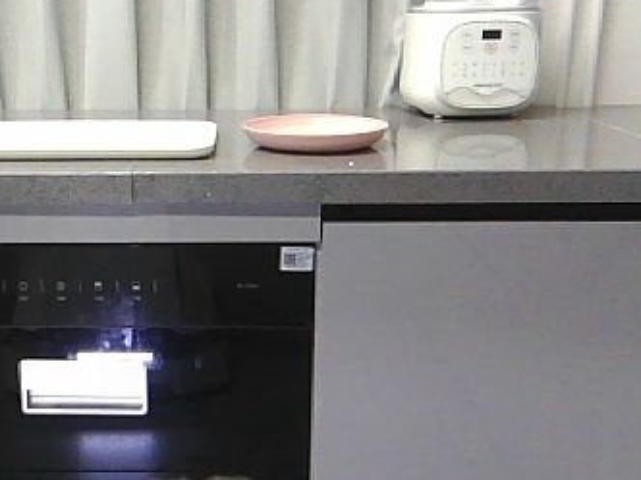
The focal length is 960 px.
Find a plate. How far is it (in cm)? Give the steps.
Pixel: (323, 133)
Opposite edges: (248, 133), (383, 133)
Apparent size = 383 − 248 = 135 px
Physical size ≈ 17.4 cm
Depth = focal length × physical size / apparent size = 960 × 17.4 / 135 = 123.7 cm
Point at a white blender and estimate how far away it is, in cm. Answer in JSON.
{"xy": [473, 14], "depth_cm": 146.8}
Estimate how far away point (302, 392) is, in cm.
122.7
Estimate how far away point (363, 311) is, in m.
1.181
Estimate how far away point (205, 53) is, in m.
1.694
